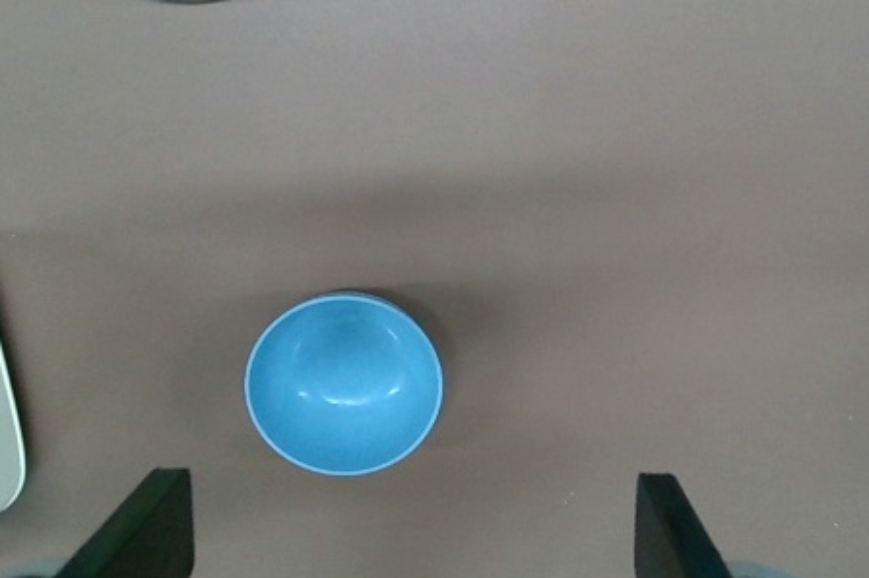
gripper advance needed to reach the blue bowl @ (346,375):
15.3 in
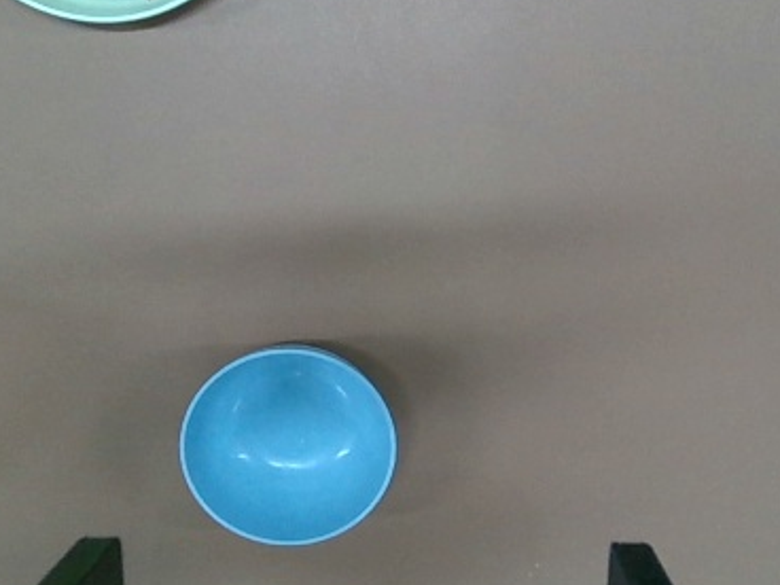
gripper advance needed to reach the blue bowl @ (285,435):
15.3 in
